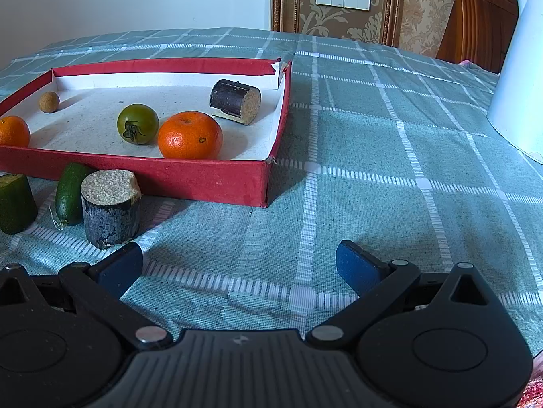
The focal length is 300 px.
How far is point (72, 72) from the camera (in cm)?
34.8
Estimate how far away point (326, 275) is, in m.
0.15
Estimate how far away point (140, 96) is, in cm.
31.9
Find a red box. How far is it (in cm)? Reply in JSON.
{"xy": [226, 180], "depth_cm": 17.4}
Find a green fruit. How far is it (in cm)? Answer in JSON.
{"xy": [137, 120], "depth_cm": 22.5}
